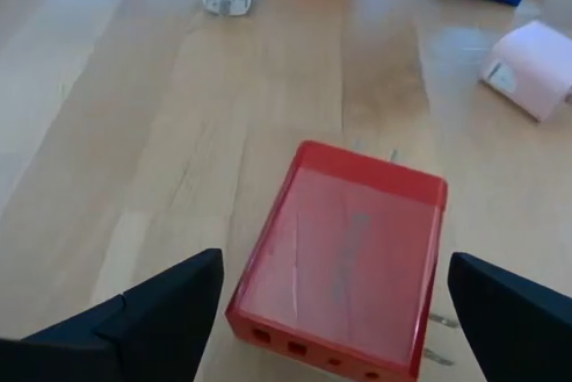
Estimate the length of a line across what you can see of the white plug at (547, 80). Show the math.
Real size: about 4.4 cm
Edges: (528, 114), (571, 39)
Size in pixels = sqrt((571 - 528)^2 + (114 - 39)^2) = 86 px
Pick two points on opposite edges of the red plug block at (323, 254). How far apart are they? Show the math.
Real size: about 4.4 cm
Edges: (260, 233), (432, 291)
Size in pixels = sqrt((432 - 260)^2 + (291 - 233)^2) = 182 px
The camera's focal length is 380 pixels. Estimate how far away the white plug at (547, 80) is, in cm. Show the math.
Depth = focal length * real size / size in pixels = 380 * 4.4 / 86 = 19.4 cm
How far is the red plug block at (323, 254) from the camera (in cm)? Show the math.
Depth = focal length * real size / size in pixels = 380 * 4.4 / 182 = 9.2 cm
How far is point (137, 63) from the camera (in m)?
0.207
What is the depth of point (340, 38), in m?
0.229
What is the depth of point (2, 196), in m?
0.157
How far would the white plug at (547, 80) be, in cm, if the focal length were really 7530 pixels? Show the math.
Depth = focal length * real size / size in pixels = 7530 * 4.4 / 86 = 385.3 cm
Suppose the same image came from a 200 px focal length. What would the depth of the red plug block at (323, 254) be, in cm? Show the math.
Depth = focal length * real size / size in pixels = 200 * 4.4 / 182 = 4.8 cm
